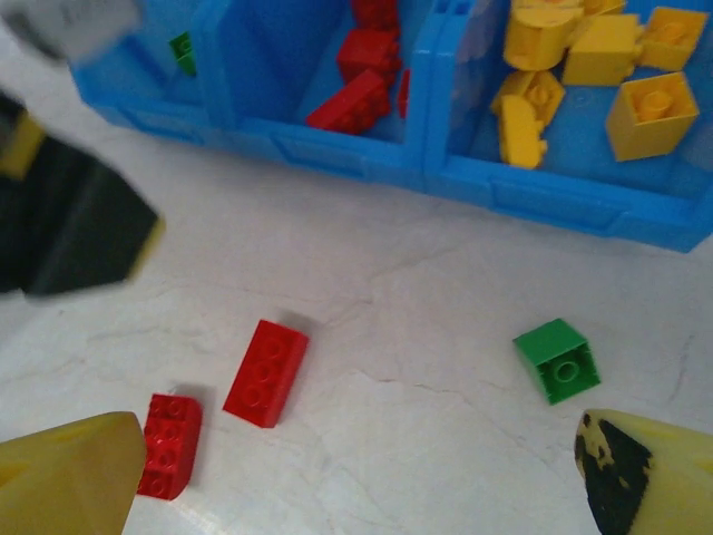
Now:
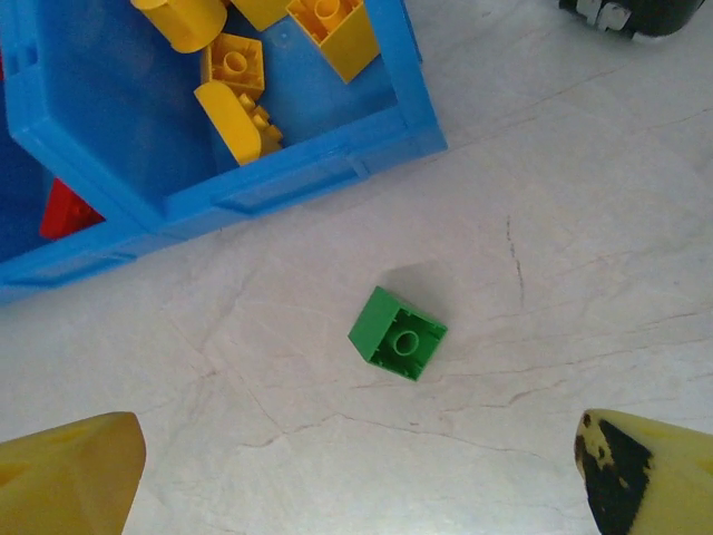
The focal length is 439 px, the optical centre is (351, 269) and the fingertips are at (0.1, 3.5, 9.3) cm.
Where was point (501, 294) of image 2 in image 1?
[655, 385]
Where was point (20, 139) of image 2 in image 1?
[414, 57]
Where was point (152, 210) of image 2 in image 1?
[443, 157]
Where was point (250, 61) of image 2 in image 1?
[548, 100]
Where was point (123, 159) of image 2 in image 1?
[454, 112]
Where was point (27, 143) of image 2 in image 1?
[415, 62]
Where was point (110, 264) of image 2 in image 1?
[347, 173]
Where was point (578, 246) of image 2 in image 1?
out of view
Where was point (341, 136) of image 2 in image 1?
[627, 195]
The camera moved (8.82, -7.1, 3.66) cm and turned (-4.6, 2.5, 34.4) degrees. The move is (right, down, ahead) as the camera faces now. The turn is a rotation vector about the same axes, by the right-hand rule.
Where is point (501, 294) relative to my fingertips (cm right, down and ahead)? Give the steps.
Same point in image 1: (655, 385)
Lens distortion: small
Without the rotation = (655, 385) rotated by (4.6, -2.5, -34.4) degrees = (630, 168)
Shift in x = 630 - 501 = 129 px
Pixels from centre = 630 - 351 = 279 px
Depth = (focal length × move right - pixels from centre × move ahead) / shift = (439 × 8.82 - 279 × 3.66) / 129 = (3871.98 - 1021.14) / 129 = 2850.84 / 129 = 22.1 cm
Right of the camera = (x - centre x) × depth / focal length = (501 - 351) × 22.1 / 439 = 7.6 cm
Down from the camera = (y - centre y) × depth / focal length = (294 - 269) × 22.1 / 439 = 1.3 cm
Offset = (right, down, depth) - fingertips = (7.6, 1.3, 22.1) - (0.1, 3.5, 9.3) = (7.5, -2.2, 12.8) cm
Between the fingers? no
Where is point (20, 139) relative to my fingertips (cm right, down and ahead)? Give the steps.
Same point in image 1: (414, 57)
Lens distortion: small
Without the rotation = (414, 57) rotated by (4.6, -2.5, -34.4) degrees = (251, 21)
Shift in x = 251 - 20 = 231 px
Pixels from centre = 251 - 351 = -100 px
Depth = (focal length × move right - pixels from centre × move ahead) / shift = (439 × 8.82 - (-100) × 3.66) / 231 = (3871.98 - (-366)) / 231 = 4237.98 / 231 = 18.3 cm
Right of the camera = (x - centre x) × depth / focal length = (20 - 351) × 18.3 / 439 = -13.8 cm
Down from the camera = (y - centre y) × depth / focal length = (139 - 269) × 18.3 / 439 = -5.4 cm
Offset = (right, down, depth) - fingertips = (-13.8, -5.4, 18.3) - (0.1, 3.5, 9.3) = (-13.9, -8.9, 9.0) cm
Between the fingers? no
